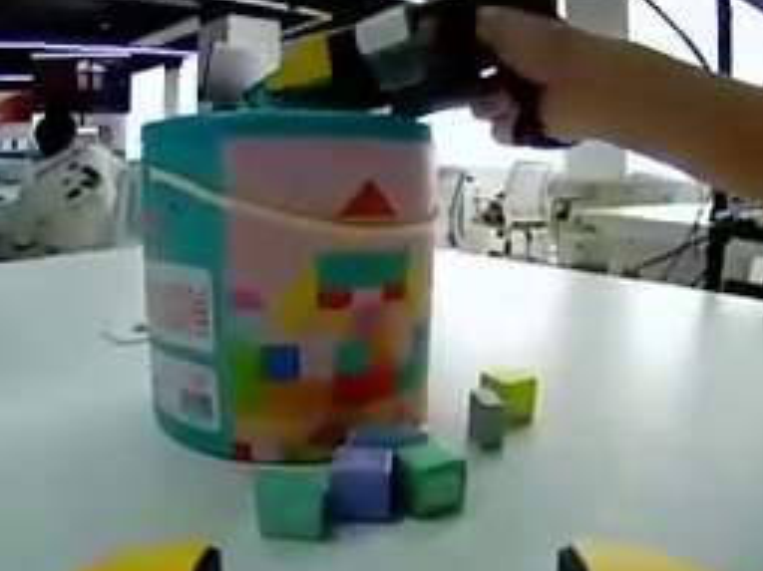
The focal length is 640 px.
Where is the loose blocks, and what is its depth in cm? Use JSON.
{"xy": [363, 482], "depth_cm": 29.7}
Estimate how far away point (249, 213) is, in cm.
33.0
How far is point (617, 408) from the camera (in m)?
0.45
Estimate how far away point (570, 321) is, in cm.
70.3
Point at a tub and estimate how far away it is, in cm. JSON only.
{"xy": [288, 285], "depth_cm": 34.0}
